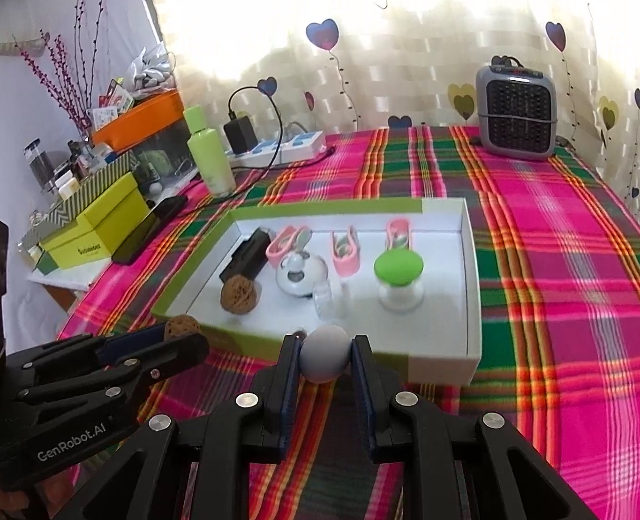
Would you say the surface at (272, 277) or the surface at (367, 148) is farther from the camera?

The surface at (367, 148)

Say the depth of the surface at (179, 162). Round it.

Approx. 24 in

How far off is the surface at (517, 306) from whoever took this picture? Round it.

Approx. 7 in

